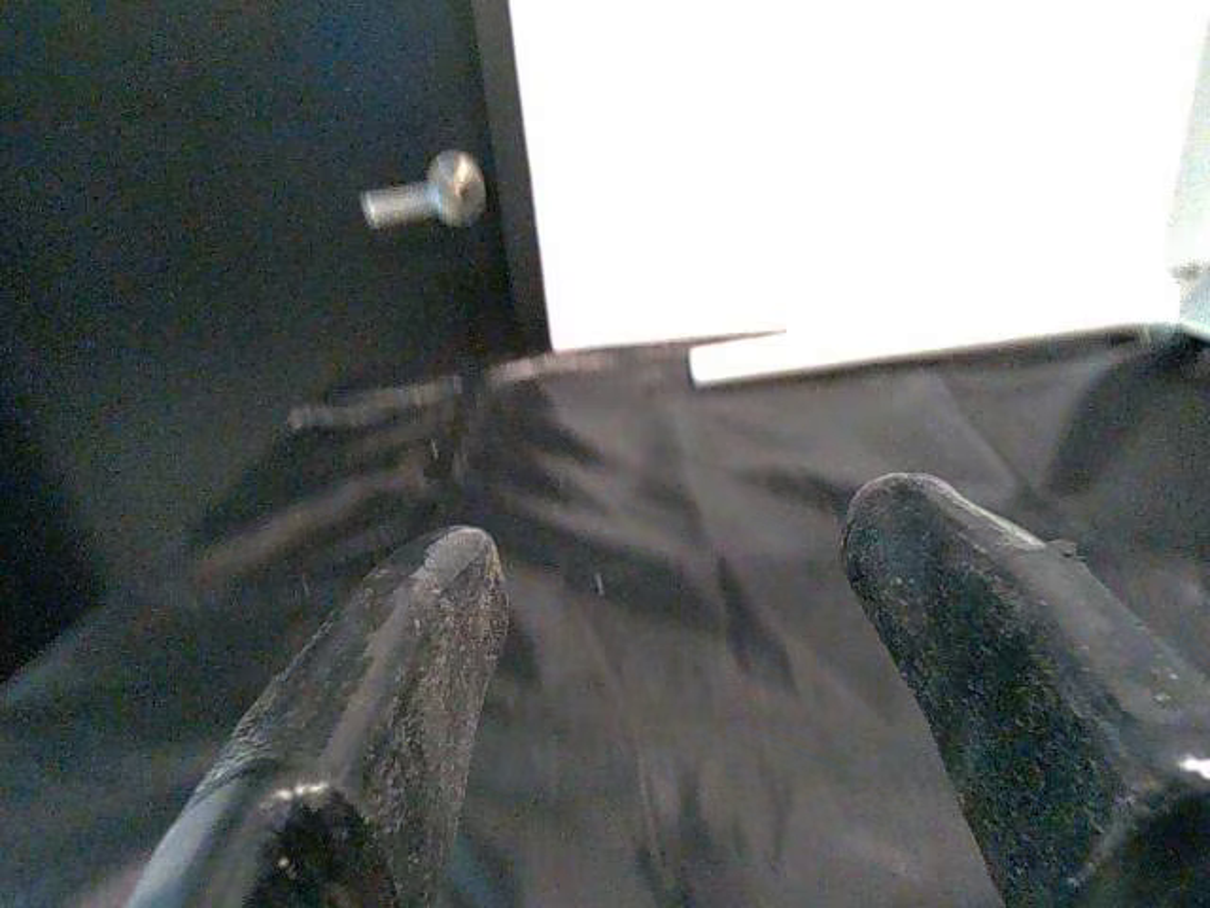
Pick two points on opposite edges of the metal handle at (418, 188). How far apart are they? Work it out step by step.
Actual size ≈ 11.4 cm
Edges: (373, 190), (484, 187)
Apparent size = √((484 - 373)² + (190 - 187)²) = 111 px
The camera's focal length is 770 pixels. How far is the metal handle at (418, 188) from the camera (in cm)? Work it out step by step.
Distance from the camera = focal length · actual size / apparent size = 770 · 11.4 / 111 = 79.1 cm
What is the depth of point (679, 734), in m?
0.298
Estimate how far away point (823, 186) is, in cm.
70.2
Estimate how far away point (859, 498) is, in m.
0.104
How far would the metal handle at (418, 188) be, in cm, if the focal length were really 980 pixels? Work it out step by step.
Distance from the camera = focal length · actual size / apparent size = 980 · 11.4 / 111 = 100.6 cm
